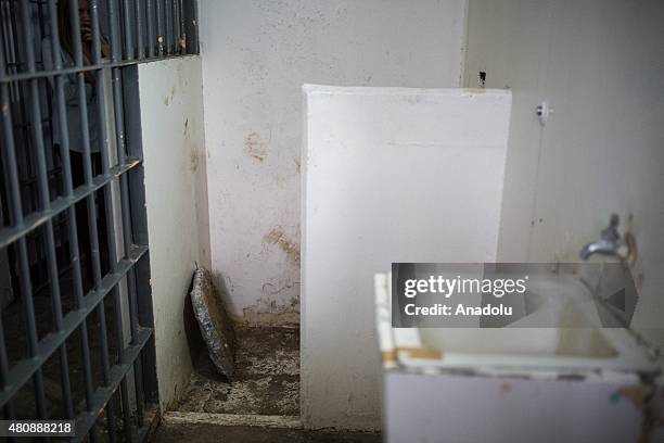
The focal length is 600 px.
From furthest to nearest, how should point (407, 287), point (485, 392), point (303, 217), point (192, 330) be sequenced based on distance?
point (192, 330) > point (303, 217) > point (407, 287) > point (485, 392)

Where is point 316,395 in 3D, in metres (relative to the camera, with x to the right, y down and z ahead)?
(-0.06, 0.66, 2.27)

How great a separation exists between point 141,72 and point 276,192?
1.20 metres

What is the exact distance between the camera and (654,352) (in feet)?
3.04

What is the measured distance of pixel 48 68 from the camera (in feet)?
5.01

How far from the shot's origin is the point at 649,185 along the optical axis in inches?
40.8

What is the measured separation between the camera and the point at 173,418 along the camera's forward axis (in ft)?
7.72

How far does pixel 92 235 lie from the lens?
1.72m

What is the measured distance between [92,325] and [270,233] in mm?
1011

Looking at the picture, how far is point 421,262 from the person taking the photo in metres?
2.06

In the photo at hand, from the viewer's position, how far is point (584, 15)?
1.28 metres

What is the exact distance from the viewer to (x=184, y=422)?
2342 mm

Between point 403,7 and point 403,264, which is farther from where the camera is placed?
point 403,7

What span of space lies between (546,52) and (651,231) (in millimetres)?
628

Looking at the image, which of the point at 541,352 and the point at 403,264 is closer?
the point at 541,352

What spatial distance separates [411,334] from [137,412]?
1.52 metres

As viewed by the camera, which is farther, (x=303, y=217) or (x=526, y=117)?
(x=303, y=217)

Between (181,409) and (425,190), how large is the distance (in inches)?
55.7

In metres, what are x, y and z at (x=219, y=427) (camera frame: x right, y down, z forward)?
(-0.44, 0.81, 2.34)

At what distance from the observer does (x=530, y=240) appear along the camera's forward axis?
1610 millimetres

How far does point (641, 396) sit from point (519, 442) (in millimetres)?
204

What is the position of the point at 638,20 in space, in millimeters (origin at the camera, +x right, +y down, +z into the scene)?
(549, -360, 1070)

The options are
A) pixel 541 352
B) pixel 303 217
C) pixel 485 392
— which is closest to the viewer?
pixel 485 392
